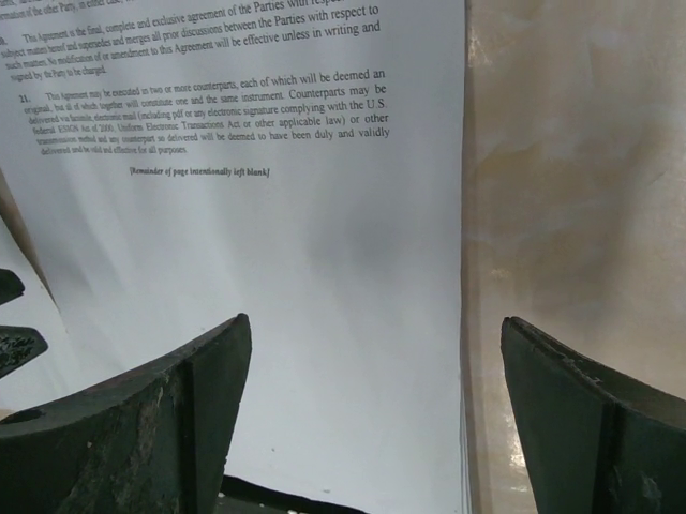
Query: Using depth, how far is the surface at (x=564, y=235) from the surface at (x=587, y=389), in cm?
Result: ~6.4 cm
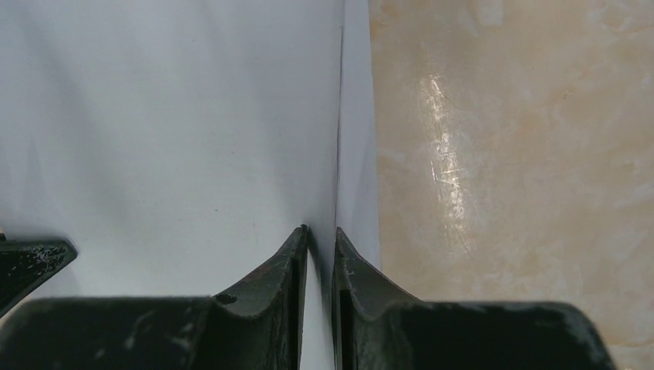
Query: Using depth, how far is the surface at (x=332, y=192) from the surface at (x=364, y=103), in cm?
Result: ~5.1 cm
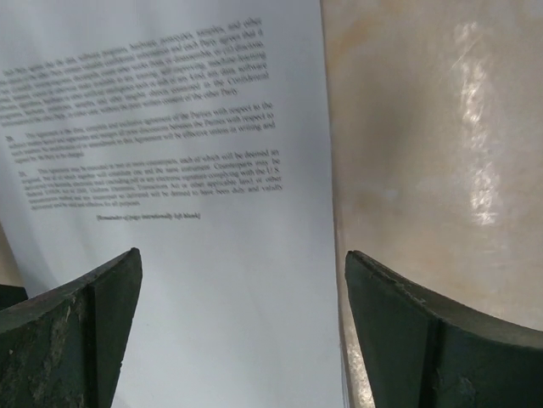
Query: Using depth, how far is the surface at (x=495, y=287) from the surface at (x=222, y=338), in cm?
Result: ~14.9 cm
